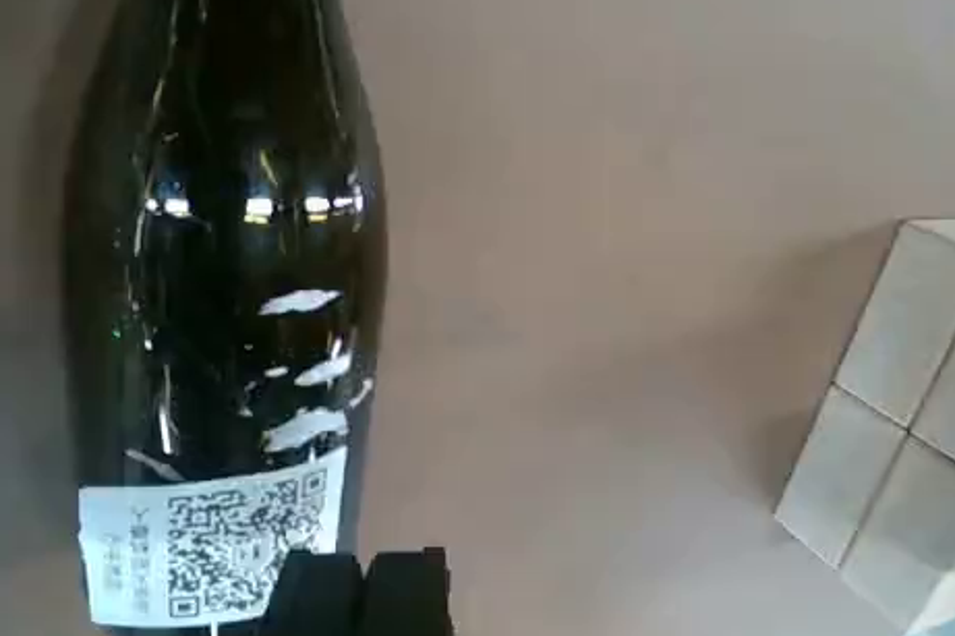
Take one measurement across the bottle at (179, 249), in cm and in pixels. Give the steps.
Actual span ≈ 7.7 cm
Endpoints: (65, 249), (384, 249)
Apparent span = 384 - 65 = 319 px
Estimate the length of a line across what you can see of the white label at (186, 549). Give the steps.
Actual span ≈ 6.6 cm
Endpoints: (85, 565), (337, 527)
Apparent span = √((337 - 85)² + (565 - 527)²) = 255 px
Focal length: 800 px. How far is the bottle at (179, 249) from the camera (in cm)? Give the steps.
Distance = focal length × actual span / apparent span = 800 × 7.7 / 319 = 19.3 cm
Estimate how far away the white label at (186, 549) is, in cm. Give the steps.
Distance = focal length × actual span / apparent span = 800 × 6.6 / 255 = 20.7 cm
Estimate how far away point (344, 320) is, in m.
0.194
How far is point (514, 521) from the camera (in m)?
0.391
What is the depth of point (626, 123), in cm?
30.2
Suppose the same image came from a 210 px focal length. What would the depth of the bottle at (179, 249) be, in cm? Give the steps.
Distance = focal length × actual span / apparent span = 210 × 7.7 / 319 = 5.1 cm
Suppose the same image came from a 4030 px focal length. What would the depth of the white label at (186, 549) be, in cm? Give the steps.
Distance = focal length × actual span / apparent span = 4030 × 6.6 / 255 = 104.3 cm
